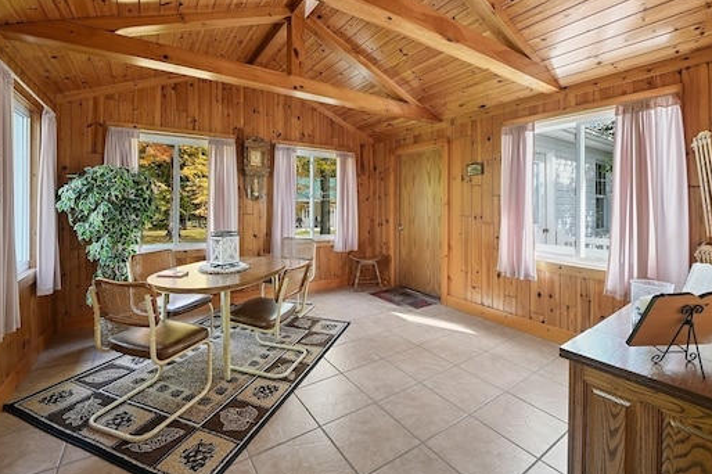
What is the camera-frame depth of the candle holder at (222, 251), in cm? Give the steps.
Edge pixels: (224, 230), (224, 267)
Real span across the line of sight ≈ 31.5 cm
Span in the image = 267 - 230 = 37 px
Focal length ≈ 340 px
Distance = focal length * real span / span in the image = 340 * 31.5 / 37 = 289.5 cm
